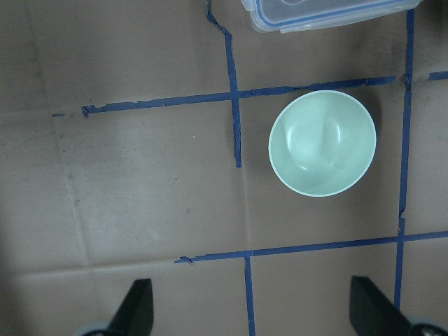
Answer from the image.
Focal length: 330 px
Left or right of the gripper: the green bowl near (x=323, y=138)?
Right
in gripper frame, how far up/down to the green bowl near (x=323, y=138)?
Up: 6.6 cm
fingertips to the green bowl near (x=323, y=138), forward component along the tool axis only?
29.9 cm
